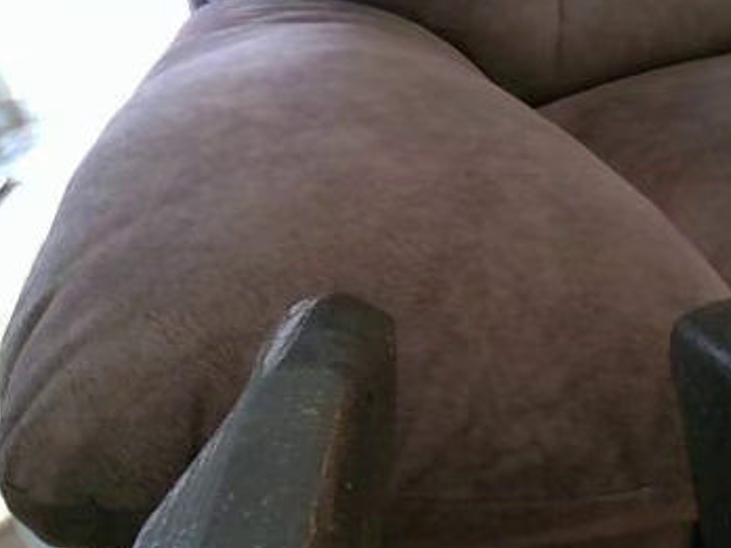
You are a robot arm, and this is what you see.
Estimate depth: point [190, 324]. approximately 0.240m
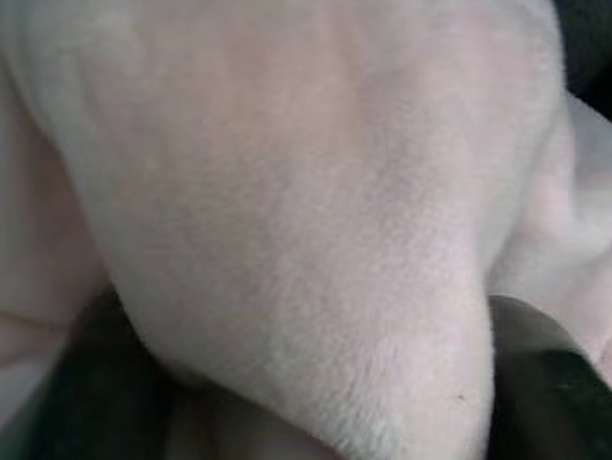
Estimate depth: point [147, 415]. approximately 0.064m
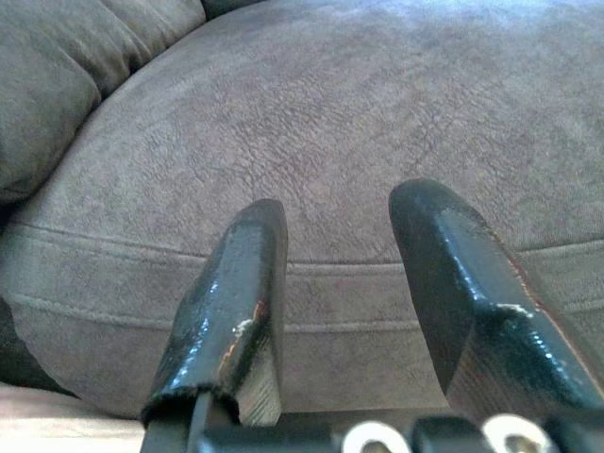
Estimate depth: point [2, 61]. approximately 0.191m
